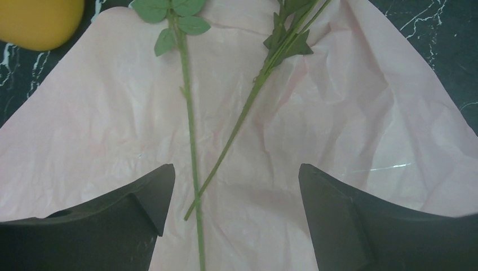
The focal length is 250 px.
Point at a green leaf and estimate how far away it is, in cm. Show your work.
Position in the image: (193, 25)
Endpoints: (178, 25), (209, 25)
Span in pixels = 209 - 178 = 31 px
True span ≈ 3.4 cm
Depth = focal length × true span / span in pixels = 250 × 3.4 / 31 = 27.4 cm
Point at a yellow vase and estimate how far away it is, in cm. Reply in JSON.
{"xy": [39, 22], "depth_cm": 26.3}
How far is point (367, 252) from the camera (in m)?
0.072
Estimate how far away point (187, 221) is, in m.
0.280
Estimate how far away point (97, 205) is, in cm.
8.4
